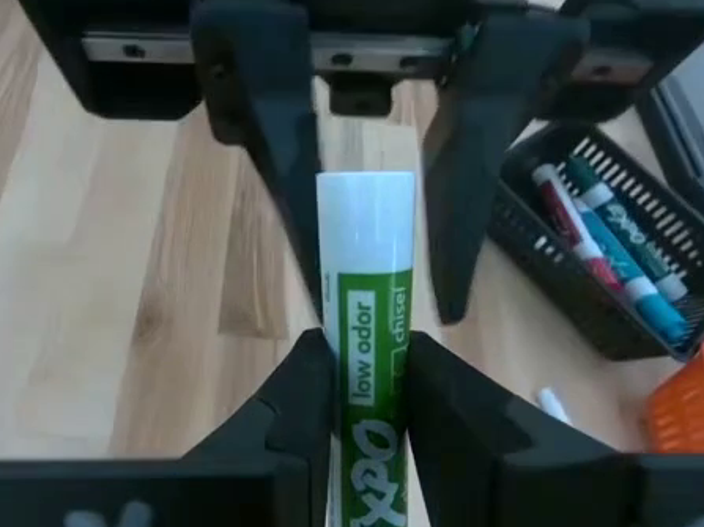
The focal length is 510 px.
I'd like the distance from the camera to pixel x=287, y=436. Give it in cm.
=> 6.3 centimeters.
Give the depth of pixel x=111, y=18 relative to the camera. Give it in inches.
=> 5.3 inches.
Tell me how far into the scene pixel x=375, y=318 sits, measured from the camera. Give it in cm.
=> 9.0 centimeters.
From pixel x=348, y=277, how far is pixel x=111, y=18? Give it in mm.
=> 106 millimeters.
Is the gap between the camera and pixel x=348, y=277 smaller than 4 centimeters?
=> No.
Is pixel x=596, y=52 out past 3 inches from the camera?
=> Yes.
